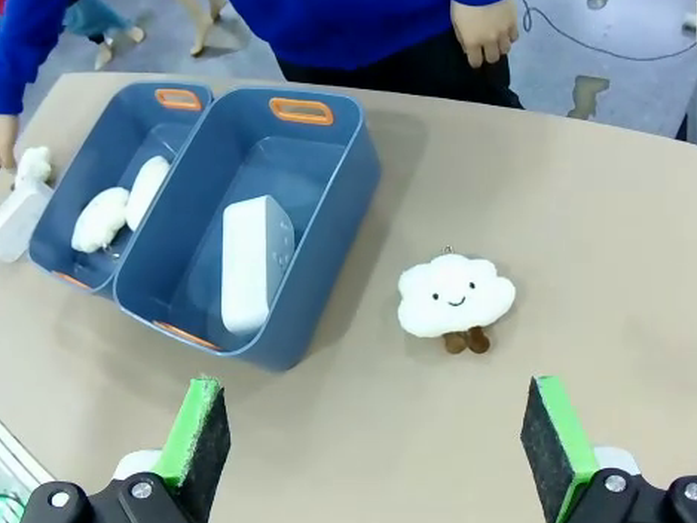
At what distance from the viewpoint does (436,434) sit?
0.45 metres

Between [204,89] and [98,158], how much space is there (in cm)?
19.5

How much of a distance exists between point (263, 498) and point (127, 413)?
204 mm

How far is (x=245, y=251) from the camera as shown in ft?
1.62

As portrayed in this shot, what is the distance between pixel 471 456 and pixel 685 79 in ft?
5.13

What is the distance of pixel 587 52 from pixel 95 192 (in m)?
1.57

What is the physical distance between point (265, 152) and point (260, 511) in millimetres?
408

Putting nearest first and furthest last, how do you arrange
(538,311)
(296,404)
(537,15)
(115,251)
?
(538,311), (296,404), (115,251), (537,15)

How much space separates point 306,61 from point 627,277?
0.56 meters

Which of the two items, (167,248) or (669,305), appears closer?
(669,305)

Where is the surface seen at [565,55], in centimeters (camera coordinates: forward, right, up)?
(160.8, 72.0, 68.2)

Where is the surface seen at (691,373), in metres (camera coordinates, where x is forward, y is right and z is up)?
(0.388, 0.290, -0.097)

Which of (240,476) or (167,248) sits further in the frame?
(167,248)

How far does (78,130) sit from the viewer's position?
2.814 feet

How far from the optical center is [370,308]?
52.1cm

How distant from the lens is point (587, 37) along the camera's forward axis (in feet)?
5.27

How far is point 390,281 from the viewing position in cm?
52.6

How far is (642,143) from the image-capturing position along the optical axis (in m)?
0.49

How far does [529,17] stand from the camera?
1727mm

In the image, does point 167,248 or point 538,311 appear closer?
point 538,311

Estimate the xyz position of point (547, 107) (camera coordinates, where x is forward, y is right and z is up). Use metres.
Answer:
(1.557, 0.618, 0.476)

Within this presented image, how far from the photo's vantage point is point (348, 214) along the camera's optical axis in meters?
0.52

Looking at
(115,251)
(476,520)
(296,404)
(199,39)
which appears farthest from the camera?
(199,39)
